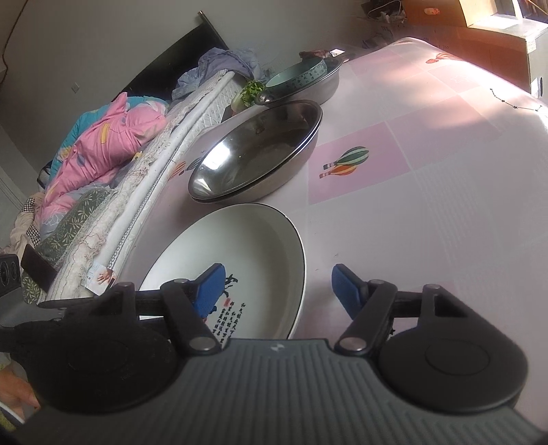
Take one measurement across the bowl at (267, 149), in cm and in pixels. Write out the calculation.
Physical span ≈ 17.4 cm
Edge pixels: (194, 200), (322, 113)
Span in the image = sqrt((322 - 194)^2 + (200 - 113)^2) = 155 px
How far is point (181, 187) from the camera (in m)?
0.443
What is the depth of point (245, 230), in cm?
19.6
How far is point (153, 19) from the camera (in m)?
1.398
